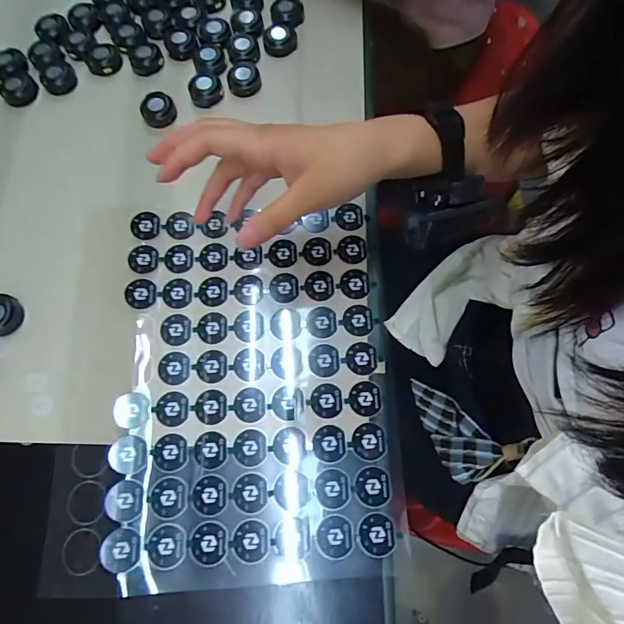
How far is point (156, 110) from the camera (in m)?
0.365
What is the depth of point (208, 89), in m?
0.366
